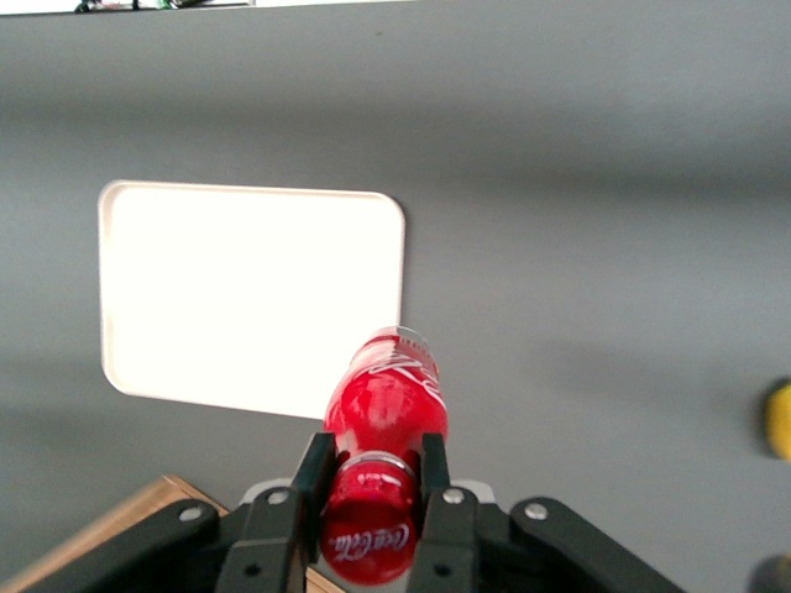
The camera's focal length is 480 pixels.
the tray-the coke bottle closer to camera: the coke bottle
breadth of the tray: 26.7 centimeters
